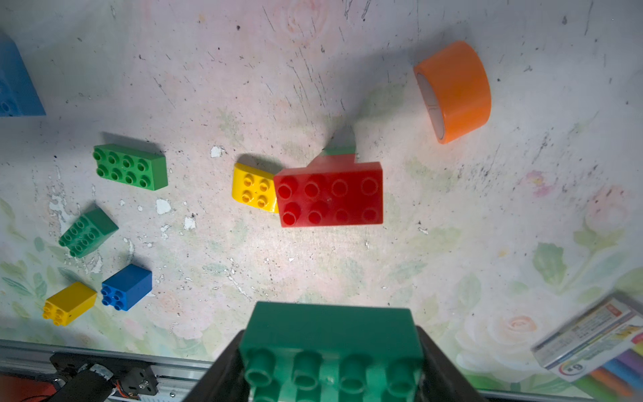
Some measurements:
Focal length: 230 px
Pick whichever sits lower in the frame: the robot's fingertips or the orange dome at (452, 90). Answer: the robot's fingertips
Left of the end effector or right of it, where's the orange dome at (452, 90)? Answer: right
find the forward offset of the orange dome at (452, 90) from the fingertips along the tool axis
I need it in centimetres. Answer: 11.3
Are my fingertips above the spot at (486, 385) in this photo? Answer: yes
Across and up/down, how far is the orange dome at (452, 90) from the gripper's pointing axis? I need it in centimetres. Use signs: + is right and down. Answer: (8.7, -8.6)
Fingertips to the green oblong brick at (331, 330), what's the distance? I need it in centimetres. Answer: 1.6
